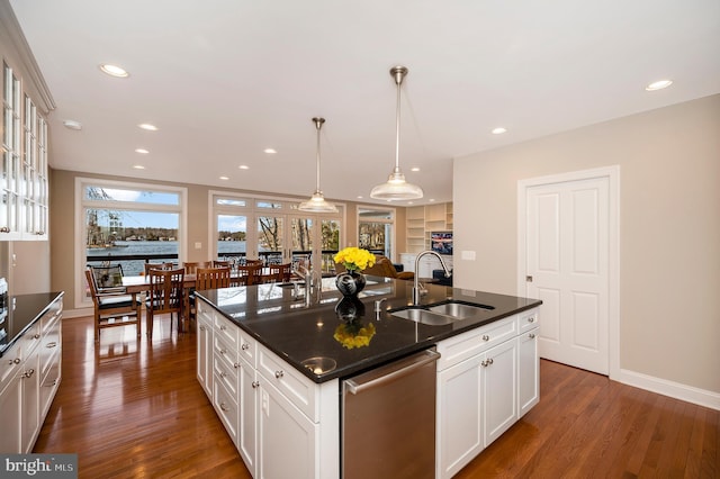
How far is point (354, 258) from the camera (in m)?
2.250
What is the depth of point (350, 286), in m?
2.234
